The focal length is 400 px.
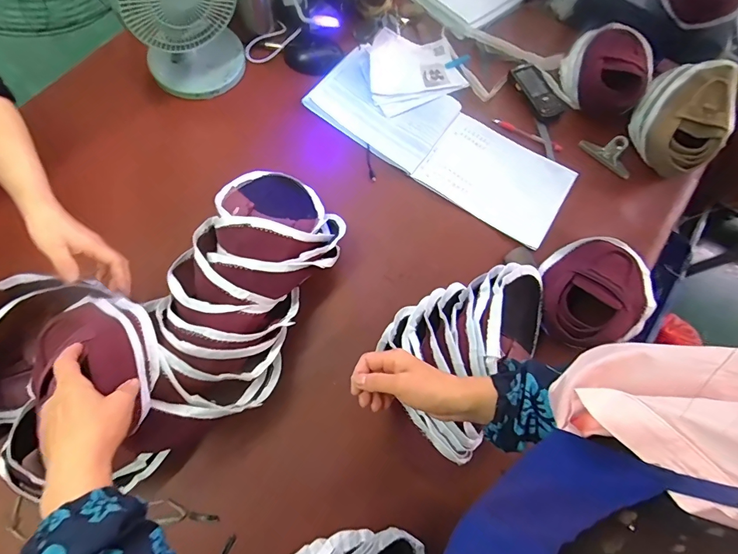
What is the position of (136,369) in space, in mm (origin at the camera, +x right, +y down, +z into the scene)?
(-283, 111, 473)

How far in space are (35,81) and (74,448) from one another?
1982 millimetres

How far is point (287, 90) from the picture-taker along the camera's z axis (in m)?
0.87

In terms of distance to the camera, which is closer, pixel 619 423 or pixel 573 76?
pixel 619 423

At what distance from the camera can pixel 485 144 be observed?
2.891 feet

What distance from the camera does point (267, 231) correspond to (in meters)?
0.58

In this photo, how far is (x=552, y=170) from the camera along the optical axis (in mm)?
869

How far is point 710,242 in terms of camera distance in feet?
6.37

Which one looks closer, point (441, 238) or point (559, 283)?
point (559, 283)

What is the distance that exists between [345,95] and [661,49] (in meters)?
0.79

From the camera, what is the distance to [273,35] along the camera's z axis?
0.90m

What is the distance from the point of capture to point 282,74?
2.887 ft

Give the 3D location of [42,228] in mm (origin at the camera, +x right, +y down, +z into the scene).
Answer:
(-435, -65, 501)

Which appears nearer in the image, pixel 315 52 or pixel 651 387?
pixel 651 387

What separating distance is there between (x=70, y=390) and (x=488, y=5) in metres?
1.29

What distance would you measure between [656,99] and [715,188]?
0.52 metres

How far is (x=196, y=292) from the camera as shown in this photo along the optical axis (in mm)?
598

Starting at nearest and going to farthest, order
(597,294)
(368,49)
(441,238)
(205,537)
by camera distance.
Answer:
(205,537), (597,294), (441,238), (368,49)

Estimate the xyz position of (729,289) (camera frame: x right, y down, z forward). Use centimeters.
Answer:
(166.8, 5.0, 194.4)

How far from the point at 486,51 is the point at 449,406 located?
885 mm

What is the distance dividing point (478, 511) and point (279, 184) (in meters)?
0.60

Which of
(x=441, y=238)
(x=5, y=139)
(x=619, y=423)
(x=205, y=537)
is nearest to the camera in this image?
(x=619, y=423)

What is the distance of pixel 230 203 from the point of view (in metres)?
0.68
